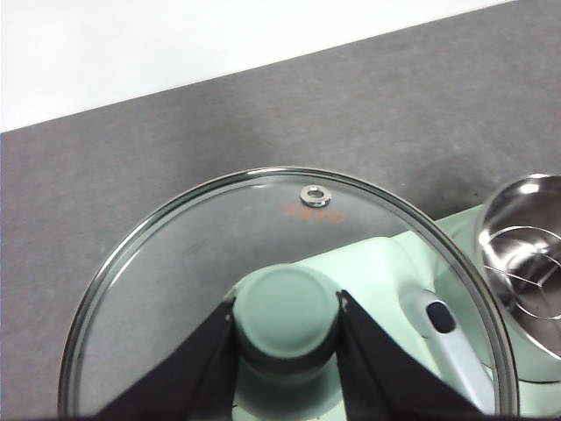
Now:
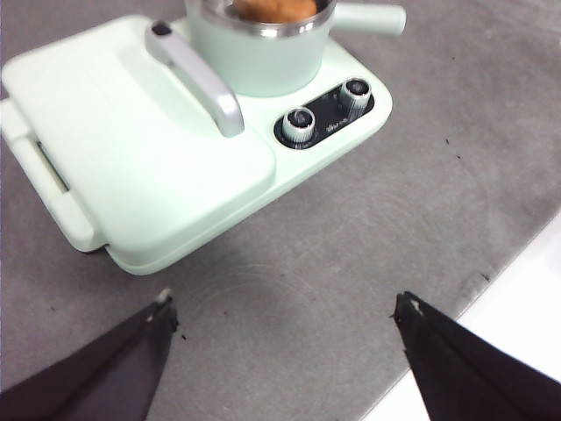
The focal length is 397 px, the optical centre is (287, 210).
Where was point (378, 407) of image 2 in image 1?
out of view
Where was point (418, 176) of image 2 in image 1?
out of view
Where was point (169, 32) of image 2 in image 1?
[453, 327]
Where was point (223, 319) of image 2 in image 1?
out of view
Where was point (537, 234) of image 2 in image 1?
out of view
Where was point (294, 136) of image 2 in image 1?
out of view
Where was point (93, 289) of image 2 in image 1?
out of view
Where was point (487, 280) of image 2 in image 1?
out of view
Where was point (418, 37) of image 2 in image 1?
out of view
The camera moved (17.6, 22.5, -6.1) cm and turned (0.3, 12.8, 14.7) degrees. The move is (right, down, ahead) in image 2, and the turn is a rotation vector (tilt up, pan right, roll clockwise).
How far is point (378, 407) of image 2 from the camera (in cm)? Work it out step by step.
Same point in image 1: out of view, so can't triangulate
Depth by eye ~ 36.0 cm
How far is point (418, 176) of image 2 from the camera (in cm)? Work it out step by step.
Same point in image 1: out of view, so can't triangulate
Depth by eye ~ 48.7 cm
